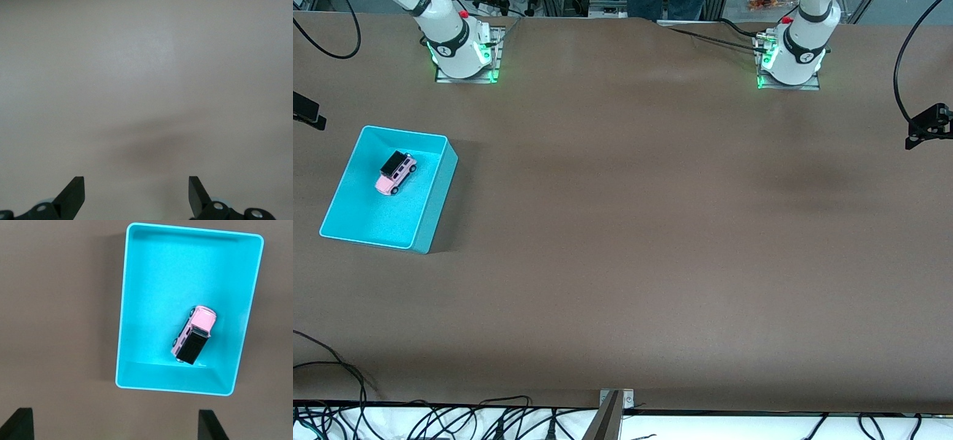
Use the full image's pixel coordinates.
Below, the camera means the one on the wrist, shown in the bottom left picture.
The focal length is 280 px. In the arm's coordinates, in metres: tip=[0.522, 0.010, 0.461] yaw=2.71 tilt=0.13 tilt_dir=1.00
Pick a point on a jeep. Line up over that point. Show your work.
Jeep: pixel (195, 334)
Going straight down, the gripper lands at: (133, 288)
Offset right in the image ≈ 0.128 m
Offset up in the image ≈ -0.089 m
Image right, in the arm's axes = (cos(yaw), sin(yaw)) = (cos(2.71), sin(2.71)) = (-0.908, 0.418)
Image up, in the arm's axes = (-sin(yaw), cos(yaw)) = (-0.418, -0.908)
Move = offset right × image right + offset up × image up = 0.128 × (-0.908, 0.418) + (-0.089) × (-0.418, -0.908) = (-0.079, 0.134) m
New position = tip + move = (0.522, 0.010) + (-0.079, 0.134) = (0.443, 0.144) m
Distance to move = √((-0.079)² + 0.134²) = 0.156 m
Lined up before the move (within 0.02 m)? 0.156 ≥ 0.02, so no
